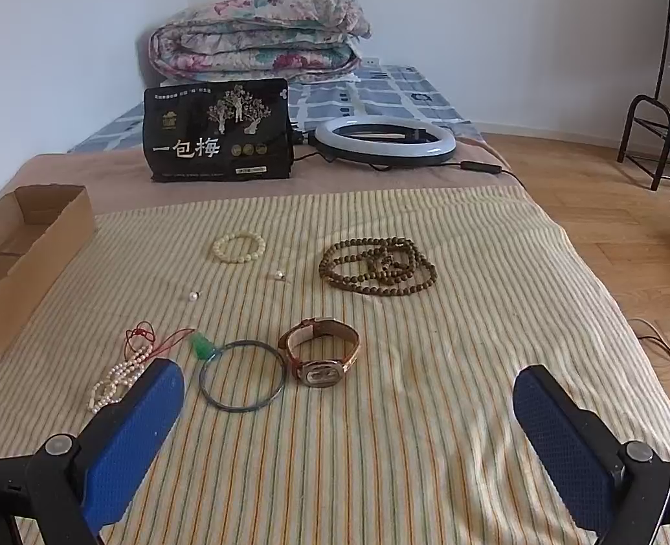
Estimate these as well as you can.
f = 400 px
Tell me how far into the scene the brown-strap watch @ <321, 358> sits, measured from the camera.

About 32.1 cm

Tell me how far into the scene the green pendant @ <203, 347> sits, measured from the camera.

About 32.5 cm

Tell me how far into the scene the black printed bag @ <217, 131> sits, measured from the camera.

About 55.9 cm

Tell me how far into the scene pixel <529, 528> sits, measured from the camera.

About 19.5 cm

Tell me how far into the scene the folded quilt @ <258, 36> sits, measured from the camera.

About 112.4 cm

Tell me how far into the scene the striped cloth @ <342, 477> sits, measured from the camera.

About 23.8 cm

